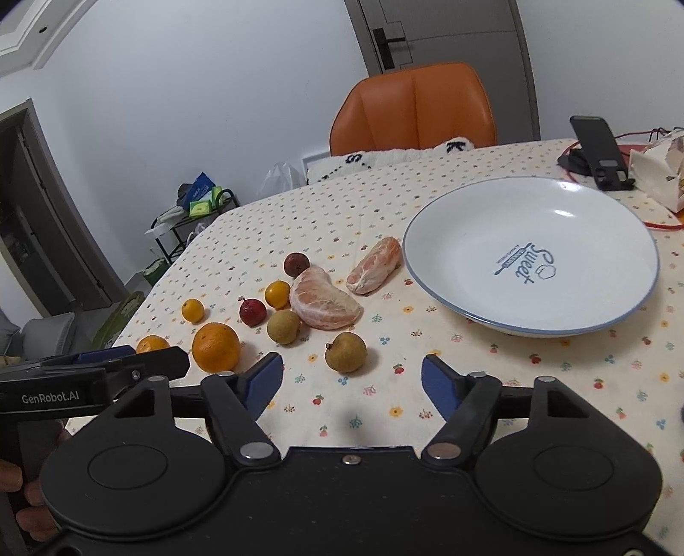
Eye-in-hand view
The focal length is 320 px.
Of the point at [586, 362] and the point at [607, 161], the point at [607, 161] is higher.
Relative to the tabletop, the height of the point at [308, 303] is 2.0 cm.
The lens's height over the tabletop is 17.2 cm.
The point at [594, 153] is 3.5 cm above the tabletop.
